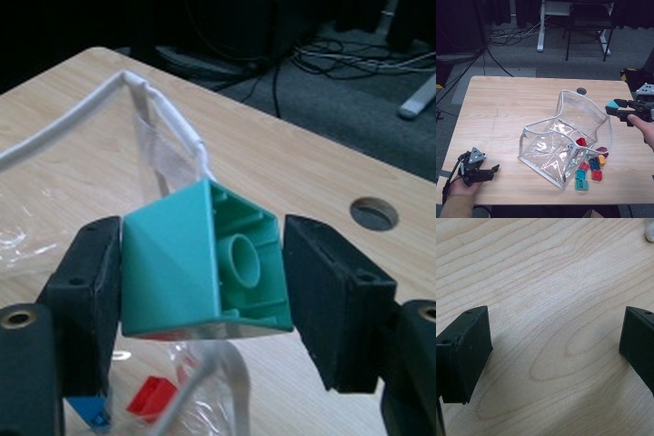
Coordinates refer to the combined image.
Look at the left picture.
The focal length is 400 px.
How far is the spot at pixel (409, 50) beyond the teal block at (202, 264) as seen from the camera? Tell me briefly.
About 188.6 centimeters.
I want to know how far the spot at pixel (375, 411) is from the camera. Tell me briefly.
About 31.5 centimeters from the camera.
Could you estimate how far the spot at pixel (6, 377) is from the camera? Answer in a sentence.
I'd say 5.0 centimeters.
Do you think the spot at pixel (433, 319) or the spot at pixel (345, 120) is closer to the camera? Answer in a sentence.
The spot at pixel (433, 319) is nearer the lens.
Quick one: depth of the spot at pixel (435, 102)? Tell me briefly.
Roughly 171.5 centimeters.
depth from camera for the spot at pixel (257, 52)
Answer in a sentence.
Its depth is about 170.6 centimeters.
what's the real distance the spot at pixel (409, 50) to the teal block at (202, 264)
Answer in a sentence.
My estimate is 223.4 centimeters.
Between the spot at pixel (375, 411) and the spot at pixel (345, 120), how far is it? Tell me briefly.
Best guess: 145.8 centimeters.
